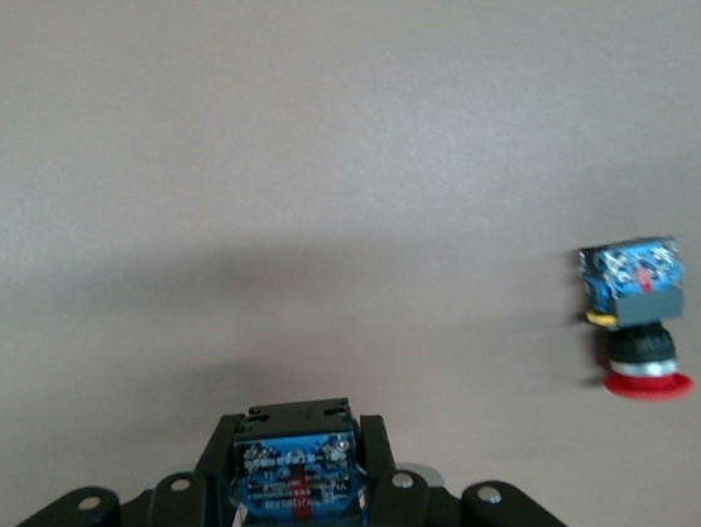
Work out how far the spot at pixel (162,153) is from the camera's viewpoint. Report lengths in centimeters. 25.3 cm
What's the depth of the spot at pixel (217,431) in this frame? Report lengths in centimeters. 14.6 cm
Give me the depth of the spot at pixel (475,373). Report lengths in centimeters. 26.5 cm
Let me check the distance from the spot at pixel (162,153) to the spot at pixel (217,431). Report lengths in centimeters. 16.4 cm
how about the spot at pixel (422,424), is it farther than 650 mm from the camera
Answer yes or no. No
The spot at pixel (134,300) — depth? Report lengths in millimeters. 262 mm
